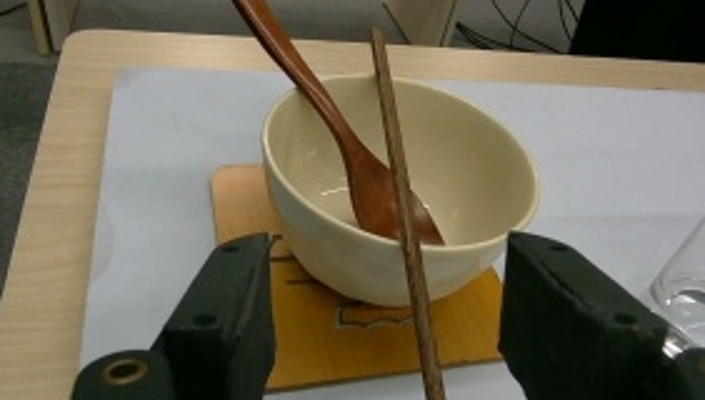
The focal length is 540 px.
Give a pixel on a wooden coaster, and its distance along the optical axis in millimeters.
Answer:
[353,338], 236 millimeters

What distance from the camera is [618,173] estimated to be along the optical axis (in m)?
0.39

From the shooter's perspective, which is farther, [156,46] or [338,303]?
[156,46]

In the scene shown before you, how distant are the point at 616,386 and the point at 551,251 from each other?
0.091 feet

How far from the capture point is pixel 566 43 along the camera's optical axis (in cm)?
224.0

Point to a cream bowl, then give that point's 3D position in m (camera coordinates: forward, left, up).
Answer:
[471,181], at (0.276, -0.060, 0.009)

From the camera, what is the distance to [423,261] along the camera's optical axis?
19.6 centimetres

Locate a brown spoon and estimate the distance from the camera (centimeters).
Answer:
(316, 98), 25.2 centimeters

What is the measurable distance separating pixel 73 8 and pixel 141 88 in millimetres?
1673

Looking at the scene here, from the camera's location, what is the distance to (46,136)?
13.18 inches

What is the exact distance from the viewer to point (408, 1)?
2070 mm

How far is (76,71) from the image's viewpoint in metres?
0.39

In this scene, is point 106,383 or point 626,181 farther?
point 626,181

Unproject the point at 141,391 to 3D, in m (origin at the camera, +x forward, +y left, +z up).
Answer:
(0.062, 0.025, -0.022)

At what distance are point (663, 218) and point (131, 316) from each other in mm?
326

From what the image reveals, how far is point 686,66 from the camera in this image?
24.41 inches

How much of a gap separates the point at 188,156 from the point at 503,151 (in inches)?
6.90

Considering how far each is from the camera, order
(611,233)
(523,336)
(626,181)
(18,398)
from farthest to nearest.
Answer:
(626,181) → (611,233) → (18,398) → (523,336)

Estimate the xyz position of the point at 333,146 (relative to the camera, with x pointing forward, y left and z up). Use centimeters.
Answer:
(28.5, 1.0, 2.8)

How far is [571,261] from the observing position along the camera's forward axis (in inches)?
3.49
